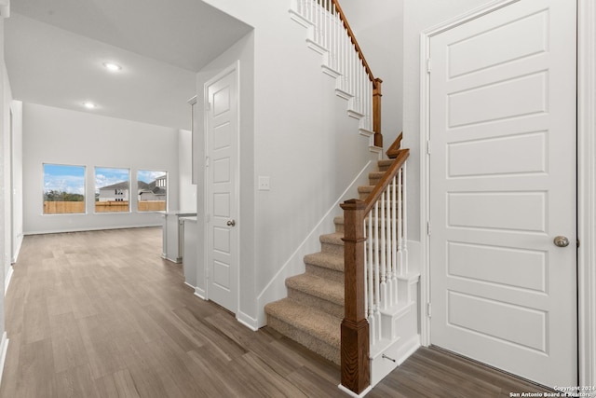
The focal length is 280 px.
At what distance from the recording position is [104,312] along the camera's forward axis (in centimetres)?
280

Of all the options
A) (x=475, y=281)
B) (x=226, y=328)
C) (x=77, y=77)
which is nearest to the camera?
(x=475, y=281)

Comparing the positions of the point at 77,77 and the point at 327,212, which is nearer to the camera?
the point at 327,212

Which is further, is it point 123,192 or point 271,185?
point 123,192

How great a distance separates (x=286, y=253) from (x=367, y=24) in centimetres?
466

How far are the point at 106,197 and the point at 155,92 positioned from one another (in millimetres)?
5786

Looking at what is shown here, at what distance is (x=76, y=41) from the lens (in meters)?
3.46

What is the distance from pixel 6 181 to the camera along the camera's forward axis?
375cm

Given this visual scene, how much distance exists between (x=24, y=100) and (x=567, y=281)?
26.4 ft

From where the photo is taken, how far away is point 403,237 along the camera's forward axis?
225 centimetres

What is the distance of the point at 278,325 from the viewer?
2.42 metres

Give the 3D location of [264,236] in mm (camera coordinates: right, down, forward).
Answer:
(-300, 338, 2561)

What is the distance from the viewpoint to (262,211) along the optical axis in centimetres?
254

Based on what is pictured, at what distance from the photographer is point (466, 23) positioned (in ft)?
6.63

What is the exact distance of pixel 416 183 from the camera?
7.39 feet

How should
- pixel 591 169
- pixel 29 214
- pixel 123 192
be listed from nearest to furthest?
pixel 591 169
pixel 29 214
pixel 123 192

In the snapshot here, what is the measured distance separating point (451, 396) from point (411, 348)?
1.54 feet

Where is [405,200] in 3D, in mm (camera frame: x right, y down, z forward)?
(867, 15, 2277)

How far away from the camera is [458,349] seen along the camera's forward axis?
6.72 feet

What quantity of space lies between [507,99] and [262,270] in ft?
7.36

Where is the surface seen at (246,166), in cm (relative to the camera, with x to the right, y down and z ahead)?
(-47, -30, 258)

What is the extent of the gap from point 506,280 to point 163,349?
2.49 m

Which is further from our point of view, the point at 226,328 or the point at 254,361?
the point at 226,328
